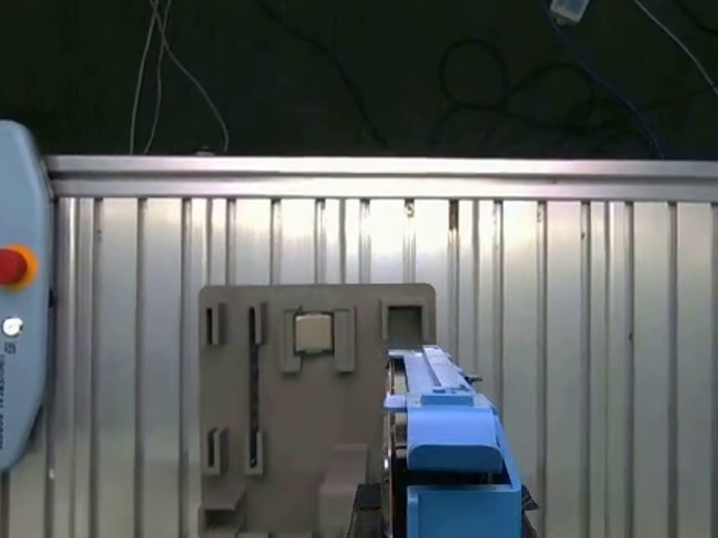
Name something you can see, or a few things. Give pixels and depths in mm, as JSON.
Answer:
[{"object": "grey fixture plate", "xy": [303, 411], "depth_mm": 537}, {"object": "ribbed metal tabletop", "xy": [678, 365], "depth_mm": 534}, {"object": "disk", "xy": [448, 463], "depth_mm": 110}]

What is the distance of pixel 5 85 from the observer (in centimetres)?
144.7

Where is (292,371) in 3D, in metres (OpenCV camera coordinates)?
(-0.057, 0.089, 0.533)

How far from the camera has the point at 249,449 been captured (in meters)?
0.515

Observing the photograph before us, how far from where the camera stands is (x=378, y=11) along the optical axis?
139.4cm

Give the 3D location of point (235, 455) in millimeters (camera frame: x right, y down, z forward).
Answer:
(-107, 163, 535)

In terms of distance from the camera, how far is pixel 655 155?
1377 millimetres

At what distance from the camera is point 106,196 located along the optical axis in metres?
0.562

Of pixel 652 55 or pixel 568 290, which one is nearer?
pixel 568 290

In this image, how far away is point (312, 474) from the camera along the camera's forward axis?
1.754 ft

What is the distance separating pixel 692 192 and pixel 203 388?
47.4 centimetres

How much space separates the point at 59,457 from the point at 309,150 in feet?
3.170

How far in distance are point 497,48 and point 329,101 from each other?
15.99 inches

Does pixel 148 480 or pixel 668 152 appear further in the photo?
pixel 668 152

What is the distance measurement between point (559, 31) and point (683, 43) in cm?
29.8

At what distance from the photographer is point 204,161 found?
21.93 inches

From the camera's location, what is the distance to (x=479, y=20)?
1.385 metres
